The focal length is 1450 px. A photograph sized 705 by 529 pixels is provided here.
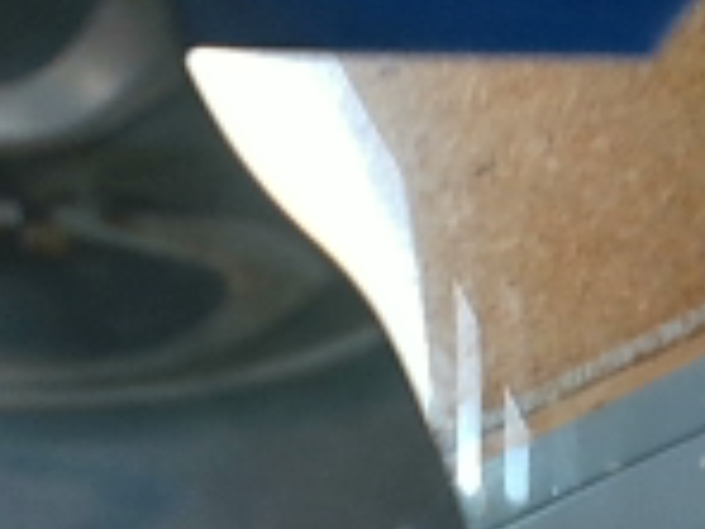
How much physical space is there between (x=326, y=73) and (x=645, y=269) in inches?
2.68

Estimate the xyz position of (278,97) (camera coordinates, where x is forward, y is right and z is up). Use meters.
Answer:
(0.267, -0.013, 0.030)

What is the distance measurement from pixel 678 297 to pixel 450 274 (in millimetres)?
42

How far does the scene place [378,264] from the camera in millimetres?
274

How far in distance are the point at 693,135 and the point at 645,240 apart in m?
0.020

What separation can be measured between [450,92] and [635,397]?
0.078 meters

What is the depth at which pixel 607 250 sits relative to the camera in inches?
10.55

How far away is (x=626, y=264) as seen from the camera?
26.8 centimetres

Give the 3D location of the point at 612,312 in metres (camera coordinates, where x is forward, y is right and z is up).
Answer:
(0.271, 0.048, -0.009)

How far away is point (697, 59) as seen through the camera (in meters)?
0.257

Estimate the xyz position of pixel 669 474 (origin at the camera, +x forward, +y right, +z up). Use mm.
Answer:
(206, 45, -30)

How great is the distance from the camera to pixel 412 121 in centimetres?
26.6

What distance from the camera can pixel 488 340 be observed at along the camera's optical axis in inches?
10.82

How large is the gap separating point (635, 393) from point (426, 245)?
0.072 meters

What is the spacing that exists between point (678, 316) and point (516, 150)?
0.043 metres

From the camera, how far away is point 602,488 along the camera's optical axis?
0.680ft

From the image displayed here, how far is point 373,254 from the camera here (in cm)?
27.3

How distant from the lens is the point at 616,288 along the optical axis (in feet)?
0.884
